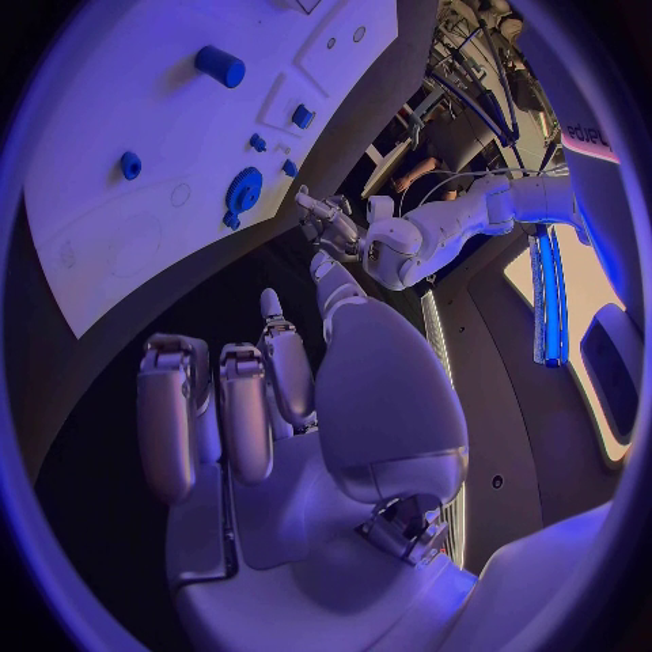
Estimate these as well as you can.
Looking through the camera, pixel (463,315) is about 1746mm away.
The picture puts pixel (269,154) at a depth of 212mm.
The distance between the lens and pixel (361,122) is 346mm.
